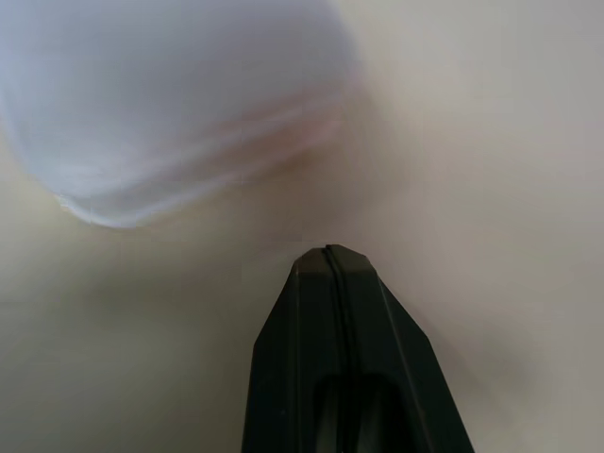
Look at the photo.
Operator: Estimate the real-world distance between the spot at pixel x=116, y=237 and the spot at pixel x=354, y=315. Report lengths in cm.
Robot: 6.0 cm
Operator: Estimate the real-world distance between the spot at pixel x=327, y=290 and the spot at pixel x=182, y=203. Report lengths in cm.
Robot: 4.4 cm
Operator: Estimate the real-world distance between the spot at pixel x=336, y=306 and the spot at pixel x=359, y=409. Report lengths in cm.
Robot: 1.7 cm
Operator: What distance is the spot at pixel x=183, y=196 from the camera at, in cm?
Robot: 9.2 cm
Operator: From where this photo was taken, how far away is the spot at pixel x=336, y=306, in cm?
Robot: 6.7 cm
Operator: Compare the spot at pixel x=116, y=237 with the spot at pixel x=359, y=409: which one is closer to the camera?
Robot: The spot at pixel x=359, y=409
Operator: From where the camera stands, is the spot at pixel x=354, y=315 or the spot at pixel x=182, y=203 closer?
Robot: The spot at pixel x=354, y=315
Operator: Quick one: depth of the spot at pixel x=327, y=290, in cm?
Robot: 7.0 cm
